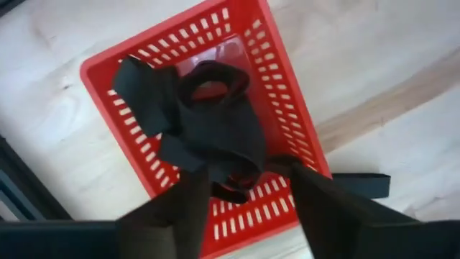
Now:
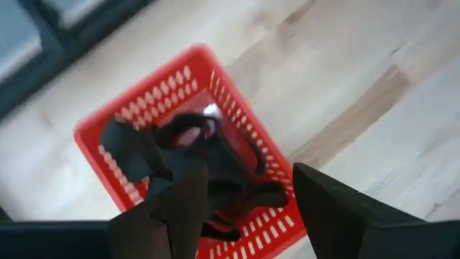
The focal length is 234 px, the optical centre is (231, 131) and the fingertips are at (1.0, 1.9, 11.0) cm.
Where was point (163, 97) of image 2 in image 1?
[189, 38]
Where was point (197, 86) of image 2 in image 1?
[230, 30]
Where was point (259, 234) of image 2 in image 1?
[267, 202]
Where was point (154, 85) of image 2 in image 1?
[181, 25]
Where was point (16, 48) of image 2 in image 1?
out of view
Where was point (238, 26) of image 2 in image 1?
out of view
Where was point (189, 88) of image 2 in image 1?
[221, 31]
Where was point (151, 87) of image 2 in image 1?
[177, 27]
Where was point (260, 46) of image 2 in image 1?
out of view
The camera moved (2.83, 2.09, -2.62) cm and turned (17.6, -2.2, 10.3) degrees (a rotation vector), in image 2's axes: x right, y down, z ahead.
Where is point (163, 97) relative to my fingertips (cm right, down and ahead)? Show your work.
In image 1: (189, 38)
Lens distortion: small
With the camera's turn undone = (189, 38) rotated by (-17.6, 2.2, -10.3) degrees = (192, 122)
Parallax in x = 192 - 163 = 29 px
Pixels from centre = 192 - 231 = -39 px
Depth = (focal length × move right - pixels from centre × move ahead) / parallax = (234 × 2.83 - (-39) × (-2.62)) / 29 = (662.22 - 102.18) / 29 = 560.04 / 29 = 19.3 cm
Right of the camera = (x - centre x) × depth / focal length = (163 - 231) × 19.3 / 234 = -5.6 cm
Down from the camera = (y - centre y) × depth / focal length = (97 - 131) × 19.3 / 234 = -2.8 cm
From the fingertips = (right, down, depth) - fingertips = (-5.6, -2.8, 19.3) - (1.0, 1.9, 11.0) = (-6.6, -4.7, 8.3) cm
Between the fingers? no
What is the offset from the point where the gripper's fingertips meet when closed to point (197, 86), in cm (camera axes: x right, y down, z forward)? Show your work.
In image 1: (230, 30)
Lens distortion: small
With the camera's turn undone = (230, 30) rotated by (-17.6, 2.2, -10.3) degrees = (228, 108)
Parallax in x = 228 - 197 = 31 px
Pixels from centre = 228 - 231 = -3 px
Depth = (focal length × move right - pixels from centre × move ahead) / parallax = (234 × 2.83 - (-3) × (-2.62)) / 31 = (662.22 - 7.86) / 31 = 654.36 / 31 = 21.1 cm
Right of the camera = (x - centre x) × depth / focal length = (197 - 231) × 21.1 / 234 = -3.1 cm
Down from the camera = (y - centre y) × depth / focal length = (86 - 131) × 21.1 / 234 = -4.1 cm
From the fingertips = (right, down, depth) - fingertips = (-3.1, -4.1, 21.1) - (1.0, 1.9, 11.0) = (-4.1, -6.0, 10.1) cm
Between the fingers? no
